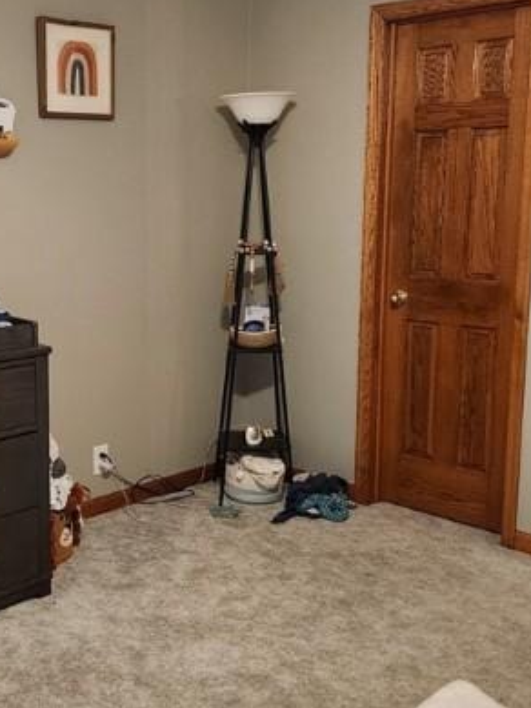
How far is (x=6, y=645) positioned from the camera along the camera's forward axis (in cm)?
281

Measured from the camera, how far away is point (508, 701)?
2.66 meters

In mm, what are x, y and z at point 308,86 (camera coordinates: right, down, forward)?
(191, -1210, 4087)

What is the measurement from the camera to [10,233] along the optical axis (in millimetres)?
3404

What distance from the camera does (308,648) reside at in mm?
2898

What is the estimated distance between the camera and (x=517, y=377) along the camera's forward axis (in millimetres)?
3630

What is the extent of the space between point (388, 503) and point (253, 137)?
176 centimetres

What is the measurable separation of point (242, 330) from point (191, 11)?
1437 millimetres

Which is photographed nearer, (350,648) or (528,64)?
(350,648)

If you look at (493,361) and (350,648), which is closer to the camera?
(350,648)

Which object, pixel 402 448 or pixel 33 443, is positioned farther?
pixel 402 448

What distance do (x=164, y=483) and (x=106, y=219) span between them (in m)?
1.26

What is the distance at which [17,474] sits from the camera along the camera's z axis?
9.74ft

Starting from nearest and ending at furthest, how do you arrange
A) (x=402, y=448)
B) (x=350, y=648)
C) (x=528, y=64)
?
(x=350, y=648) → (x=528, y=64) → (x=402, y=448)

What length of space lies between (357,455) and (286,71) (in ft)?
5.84

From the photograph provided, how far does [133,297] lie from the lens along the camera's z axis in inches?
155

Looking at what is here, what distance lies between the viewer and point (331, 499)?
402cm

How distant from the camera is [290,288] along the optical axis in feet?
14.2

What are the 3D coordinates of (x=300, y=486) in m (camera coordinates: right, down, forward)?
(0.15, 0.58, 4.10)

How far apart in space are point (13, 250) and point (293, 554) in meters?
1.60

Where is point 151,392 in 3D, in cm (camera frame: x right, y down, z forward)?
(-51, 17, 408)

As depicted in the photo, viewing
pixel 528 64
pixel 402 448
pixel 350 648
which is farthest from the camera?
pixel 402 448

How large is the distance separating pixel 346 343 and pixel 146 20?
65.3 inches
